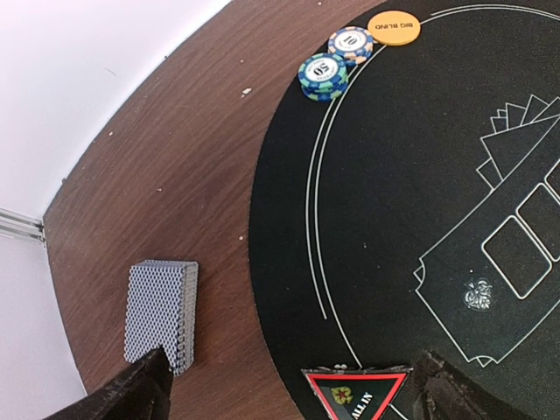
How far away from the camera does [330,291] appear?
0.19m

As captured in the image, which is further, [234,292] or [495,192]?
[234,292]

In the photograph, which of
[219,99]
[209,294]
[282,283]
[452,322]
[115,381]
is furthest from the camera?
[219,99]

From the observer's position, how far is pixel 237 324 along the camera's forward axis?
0.20 meters

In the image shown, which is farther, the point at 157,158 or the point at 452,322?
the point at 157,158

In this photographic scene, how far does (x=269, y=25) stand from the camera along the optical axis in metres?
0.28

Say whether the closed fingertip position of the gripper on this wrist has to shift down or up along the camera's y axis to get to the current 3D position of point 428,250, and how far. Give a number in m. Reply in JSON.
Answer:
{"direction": "up", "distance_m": 0.033}

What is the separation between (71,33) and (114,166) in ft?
0.64

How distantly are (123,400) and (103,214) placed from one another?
0.970 ft

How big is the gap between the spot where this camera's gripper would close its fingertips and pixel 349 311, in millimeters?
93

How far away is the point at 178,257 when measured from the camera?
0.789ft

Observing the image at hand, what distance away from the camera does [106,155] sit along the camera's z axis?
33.1 centimetres

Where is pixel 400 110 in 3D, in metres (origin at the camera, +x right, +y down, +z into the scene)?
(0.084, -0.081, 0.200)

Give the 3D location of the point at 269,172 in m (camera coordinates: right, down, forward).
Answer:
(-0.014, -0.036, 0.226)

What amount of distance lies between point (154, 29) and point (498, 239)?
0.46 meters

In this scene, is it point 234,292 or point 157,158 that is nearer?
point 234,292

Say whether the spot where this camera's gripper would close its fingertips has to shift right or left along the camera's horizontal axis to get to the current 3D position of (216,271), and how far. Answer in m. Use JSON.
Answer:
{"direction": "left", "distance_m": 0.056}

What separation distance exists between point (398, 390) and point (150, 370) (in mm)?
140

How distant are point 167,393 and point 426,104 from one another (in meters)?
0.23

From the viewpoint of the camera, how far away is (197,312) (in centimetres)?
22.0

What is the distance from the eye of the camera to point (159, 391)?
3.28 inches

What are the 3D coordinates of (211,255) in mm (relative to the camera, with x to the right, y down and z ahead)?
(-61, 29, 229)

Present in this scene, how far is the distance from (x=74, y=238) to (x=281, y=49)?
338 millimetres

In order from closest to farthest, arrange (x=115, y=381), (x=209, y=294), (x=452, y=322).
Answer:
1. (x=115, y=381)
2. (x=452, y=322)
3. (x=209, y=294)

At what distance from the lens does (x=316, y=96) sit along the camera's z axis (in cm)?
22.5

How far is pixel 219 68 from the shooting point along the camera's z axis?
0.949ft

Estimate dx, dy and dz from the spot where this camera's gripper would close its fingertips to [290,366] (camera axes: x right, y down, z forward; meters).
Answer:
(0.001, 0.046, 0.088)
